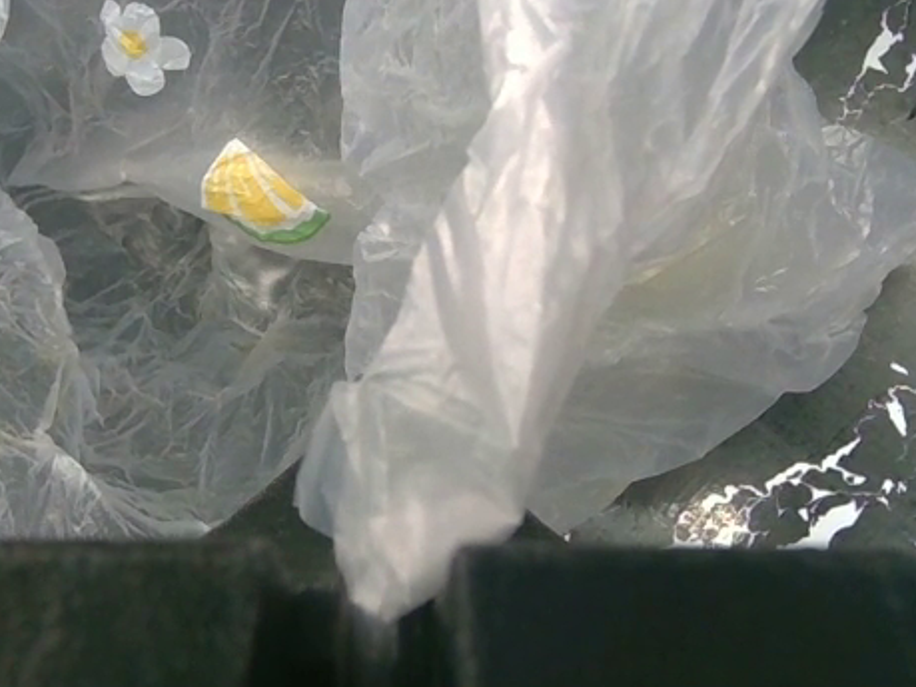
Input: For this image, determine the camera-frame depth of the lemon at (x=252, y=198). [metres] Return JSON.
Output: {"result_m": 0.32}
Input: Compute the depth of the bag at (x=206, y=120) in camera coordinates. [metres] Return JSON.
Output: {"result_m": 0.33}
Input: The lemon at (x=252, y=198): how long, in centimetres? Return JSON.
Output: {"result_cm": 4}
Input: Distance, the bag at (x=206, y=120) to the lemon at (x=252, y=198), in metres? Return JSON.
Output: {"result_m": 0.03}
